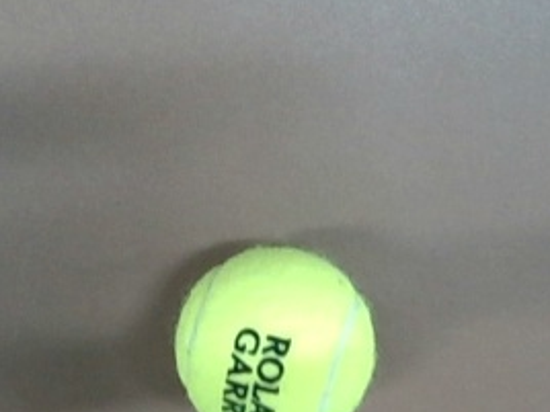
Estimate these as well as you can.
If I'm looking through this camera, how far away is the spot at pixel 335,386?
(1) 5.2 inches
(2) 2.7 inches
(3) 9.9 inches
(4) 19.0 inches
(3)
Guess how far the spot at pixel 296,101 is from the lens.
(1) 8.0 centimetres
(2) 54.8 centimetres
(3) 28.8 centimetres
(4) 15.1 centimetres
(3)
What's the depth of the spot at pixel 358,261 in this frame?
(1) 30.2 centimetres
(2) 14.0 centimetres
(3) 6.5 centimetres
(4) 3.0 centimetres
(1)
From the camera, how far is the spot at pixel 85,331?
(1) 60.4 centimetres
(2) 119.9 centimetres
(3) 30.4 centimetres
(3)
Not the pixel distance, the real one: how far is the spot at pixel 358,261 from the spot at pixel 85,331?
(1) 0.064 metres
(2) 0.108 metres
(2)
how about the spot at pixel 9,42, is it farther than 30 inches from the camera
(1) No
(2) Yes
(1)
